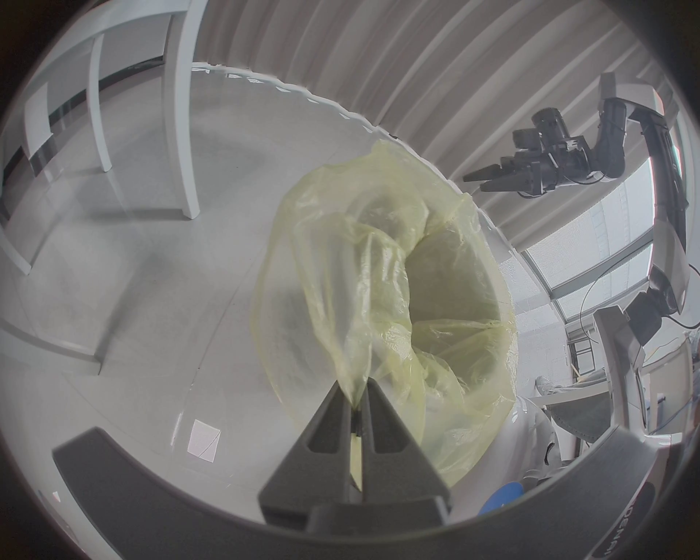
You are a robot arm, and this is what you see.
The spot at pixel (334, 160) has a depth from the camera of 610 millimeters.
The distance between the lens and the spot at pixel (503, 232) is 1208 millimeters.
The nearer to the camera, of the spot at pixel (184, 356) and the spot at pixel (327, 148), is the spot at pixel (184, 356).
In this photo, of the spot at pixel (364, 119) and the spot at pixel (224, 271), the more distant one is the spot at pixel (364, 119).
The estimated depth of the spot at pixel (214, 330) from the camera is 257 millimeters.
